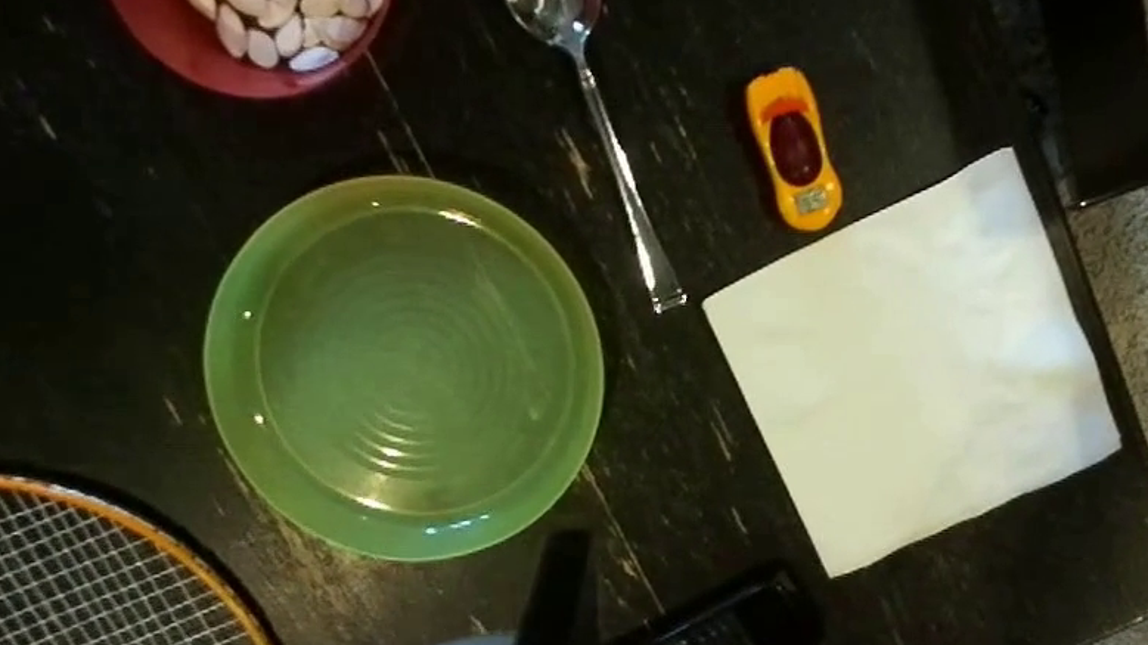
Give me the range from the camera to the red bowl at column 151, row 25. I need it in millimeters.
478 millimeters.
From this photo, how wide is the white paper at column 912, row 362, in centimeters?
Just about 16.7 centimeters.
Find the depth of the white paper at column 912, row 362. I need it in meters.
Its depth is about 0.538 meters.
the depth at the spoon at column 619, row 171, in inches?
Approximately 19.9 inches.
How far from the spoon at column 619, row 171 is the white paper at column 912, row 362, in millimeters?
roughly 171 millimeters
